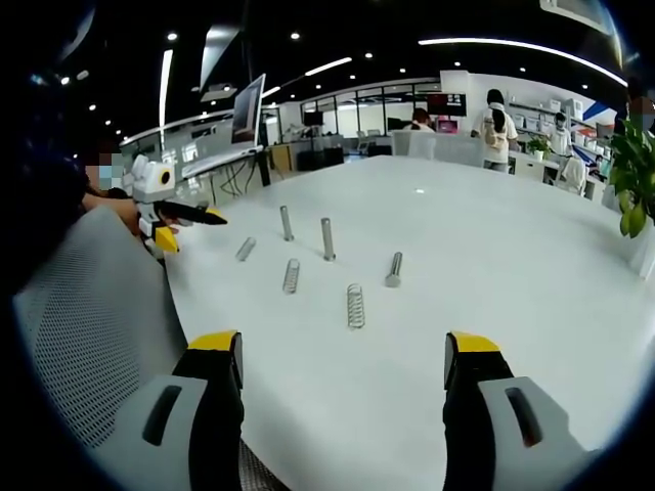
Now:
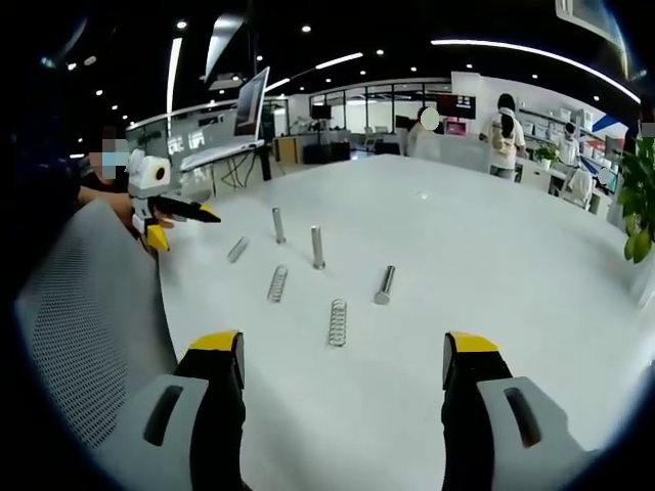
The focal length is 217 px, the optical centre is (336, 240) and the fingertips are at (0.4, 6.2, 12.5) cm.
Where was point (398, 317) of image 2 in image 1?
[409, 300]
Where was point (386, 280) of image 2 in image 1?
[395, 265]
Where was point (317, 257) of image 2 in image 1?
[328, 249]
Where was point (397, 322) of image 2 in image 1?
[408, 305]
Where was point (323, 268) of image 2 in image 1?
[334, 259]
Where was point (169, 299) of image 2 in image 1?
[179, 300]
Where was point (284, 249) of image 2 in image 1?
[293, 245]
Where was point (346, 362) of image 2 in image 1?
[361, 346]
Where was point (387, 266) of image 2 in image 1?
[394, 253]
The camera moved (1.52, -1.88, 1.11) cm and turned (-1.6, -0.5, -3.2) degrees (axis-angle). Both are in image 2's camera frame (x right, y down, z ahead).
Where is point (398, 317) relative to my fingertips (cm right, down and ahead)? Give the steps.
Same point in image 1: (409, 300)
Lens distortion: too large to triangulate
Estimated depth ≈ 20.4 cm
Right of the camera ≈ 6.3 cm
Down from the camera ≈ 7.8 cm
From the fingertips = (right, down, depth) − fingertips = (6.3, 7.8, 20.4) − (0.4, 6.2, 12.5) = (5.9, 1.6, 7.9) cm
Is that point where the fingertips would close? no
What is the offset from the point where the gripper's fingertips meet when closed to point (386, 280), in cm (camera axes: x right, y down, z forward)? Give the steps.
Same point in image 1: (395, 265)
Lens distortion: small
With the camera's turn undone = (395, 265) rotated by (1.6, 0.5, 3.2) degrees = (396, 262)
Shift in y = 262 − 280 = -18 px
Pixels from centre = 262 − 240 = 22 px
Depth = (focal length × move down − pixels from centre × move ahead) / shift = (217 × (-1.88) − 22 × 1.11) / (-18) = (-407.96 − 24.42) / (-18) = -432.38 / (-18) = 24.0 cm
Right of the camera ≈ 5.7 cm
Down from the camera ≈ 4.5 cm
From the fingertips = (right, down, depth) − fingertips = (5.7, 4.5, 24.0) − (0.4, 6.2, 12.5) = (5.3, -1.7, 11.5) cm
Is that point where the fingertips would close? no
